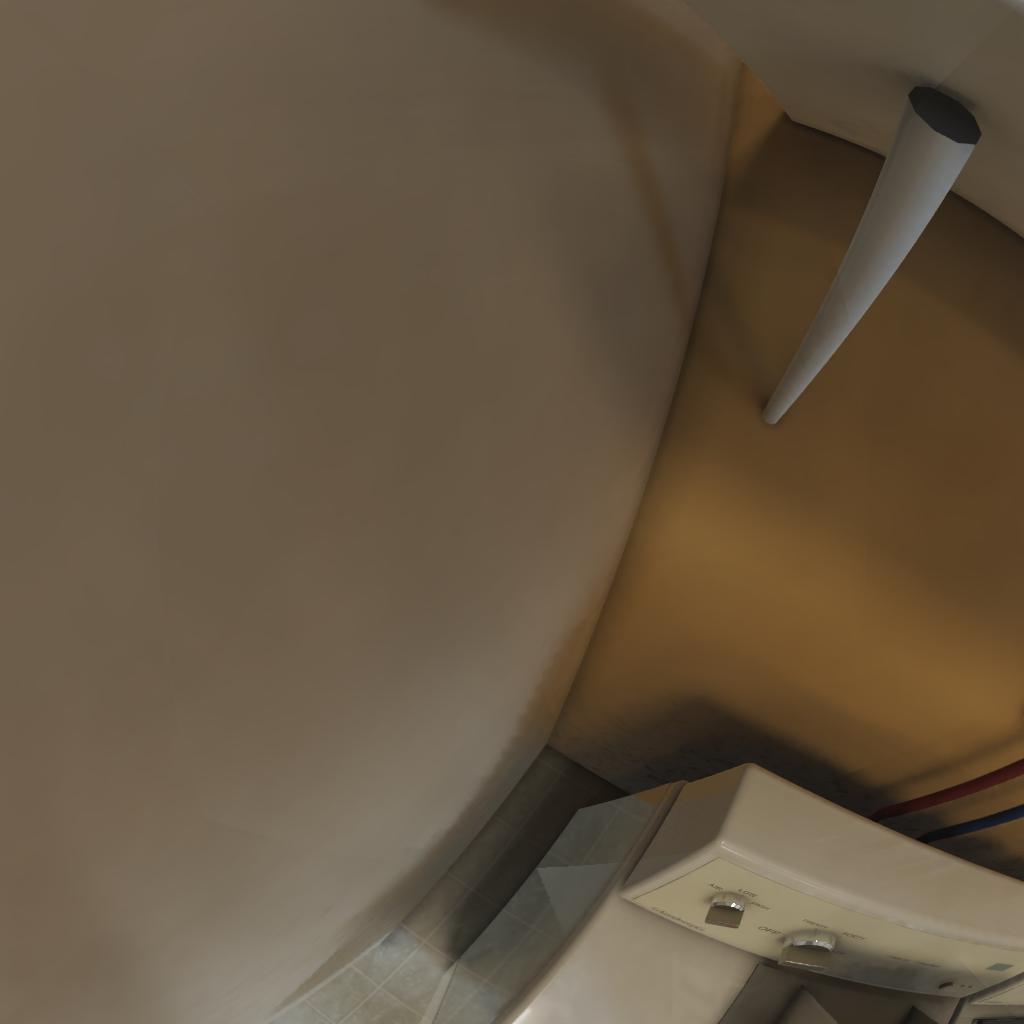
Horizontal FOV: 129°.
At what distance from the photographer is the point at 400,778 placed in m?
0.190

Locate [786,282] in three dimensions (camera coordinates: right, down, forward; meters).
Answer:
(0.157, -0.132, 0.204)

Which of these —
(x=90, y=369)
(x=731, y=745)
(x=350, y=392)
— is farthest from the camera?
(x=731, y=745)

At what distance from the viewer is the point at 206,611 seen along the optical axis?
0.198 ft

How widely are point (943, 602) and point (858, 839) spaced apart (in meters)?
0.223

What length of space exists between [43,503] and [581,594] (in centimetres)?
35.0

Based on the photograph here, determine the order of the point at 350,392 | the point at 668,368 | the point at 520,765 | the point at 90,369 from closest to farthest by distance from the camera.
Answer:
the point at 90,369 → the point at 350,392 → the point at 668,368 → the point at 520,765

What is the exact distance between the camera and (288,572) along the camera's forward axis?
0.243 feet

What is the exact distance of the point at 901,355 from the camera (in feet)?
0.593

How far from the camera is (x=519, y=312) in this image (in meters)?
0.097

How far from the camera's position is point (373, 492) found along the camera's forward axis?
85 mm

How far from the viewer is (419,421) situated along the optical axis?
8.7 cm

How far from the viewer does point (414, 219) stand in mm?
59

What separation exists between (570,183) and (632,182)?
3.9 centimetres

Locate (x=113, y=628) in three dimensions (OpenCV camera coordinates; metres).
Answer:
(-0.056, 0.016, 0.045)

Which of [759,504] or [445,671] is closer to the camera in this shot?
[445,671]

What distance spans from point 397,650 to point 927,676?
0.474 metres

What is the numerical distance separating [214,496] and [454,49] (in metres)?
0.077

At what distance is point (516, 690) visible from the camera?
326 millimetres

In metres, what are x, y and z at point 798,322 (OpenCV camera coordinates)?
(0.169, -0.112, 0.214)

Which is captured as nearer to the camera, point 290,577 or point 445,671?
point 290,577

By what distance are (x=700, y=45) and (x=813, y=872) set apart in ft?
1.711
